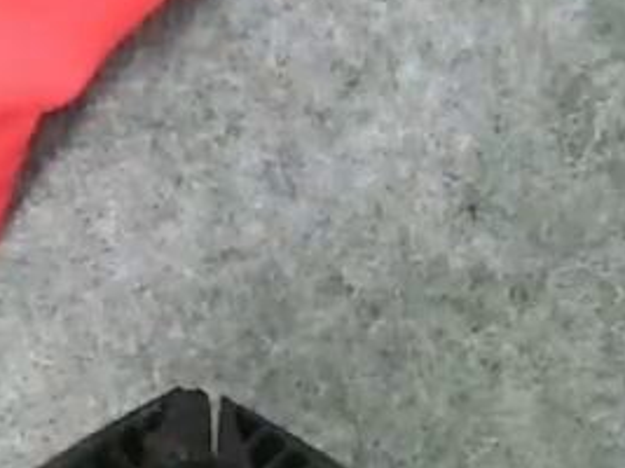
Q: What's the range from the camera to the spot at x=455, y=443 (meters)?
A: 0.191m
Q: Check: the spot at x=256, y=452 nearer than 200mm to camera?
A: Yep
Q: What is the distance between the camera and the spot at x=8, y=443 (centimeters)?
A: 18.4cm
